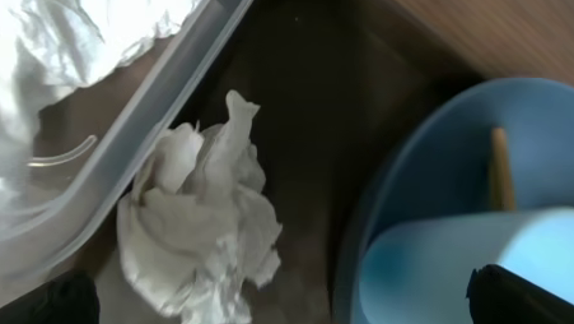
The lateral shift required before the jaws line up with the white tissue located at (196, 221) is 28 mm left.
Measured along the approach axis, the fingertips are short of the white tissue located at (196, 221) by 44 mm.
